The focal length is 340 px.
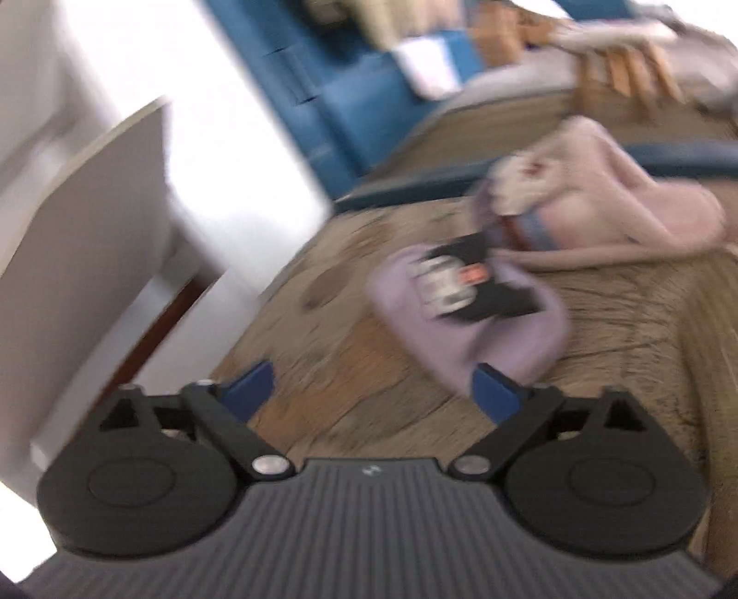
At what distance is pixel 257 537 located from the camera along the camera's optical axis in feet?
0.13

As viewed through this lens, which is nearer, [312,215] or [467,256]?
[467,256]

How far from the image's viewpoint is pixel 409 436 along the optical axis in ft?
0.75

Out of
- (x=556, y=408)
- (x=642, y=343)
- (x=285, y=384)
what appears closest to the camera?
(x=556, y=408)

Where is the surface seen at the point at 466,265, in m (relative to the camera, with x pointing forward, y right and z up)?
(0.221, 0.062, 0.013)

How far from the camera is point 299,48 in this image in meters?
0.51

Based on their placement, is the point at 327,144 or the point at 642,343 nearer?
the point at 642,343

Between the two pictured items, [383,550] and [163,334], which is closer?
[383,550]

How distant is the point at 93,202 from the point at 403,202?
432 millimetres

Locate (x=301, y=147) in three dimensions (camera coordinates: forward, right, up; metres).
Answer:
(0.550, -0.121, 0.239)

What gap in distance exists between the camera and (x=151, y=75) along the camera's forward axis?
33.0 centimetres

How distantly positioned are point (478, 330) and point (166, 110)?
0.942ft

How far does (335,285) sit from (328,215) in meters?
0.22

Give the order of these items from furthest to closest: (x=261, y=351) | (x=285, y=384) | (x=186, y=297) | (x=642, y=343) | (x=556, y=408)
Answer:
(x=186, y=297), (x=261, y=351), (x=285, y=384), (x=642, y=343), (x=556, y=408)

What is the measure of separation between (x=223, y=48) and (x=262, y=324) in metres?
0.45

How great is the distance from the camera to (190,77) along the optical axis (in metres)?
0.38

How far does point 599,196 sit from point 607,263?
57mm

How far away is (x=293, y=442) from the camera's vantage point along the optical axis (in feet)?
0.90

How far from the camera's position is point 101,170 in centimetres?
19.1

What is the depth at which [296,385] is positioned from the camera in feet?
1.08

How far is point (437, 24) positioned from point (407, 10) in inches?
6.95

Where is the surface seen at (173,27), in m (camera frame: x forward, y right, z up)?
(0.345, -0.303, 0.394)

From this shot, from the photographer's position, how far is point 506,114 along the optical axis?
2.412 feet
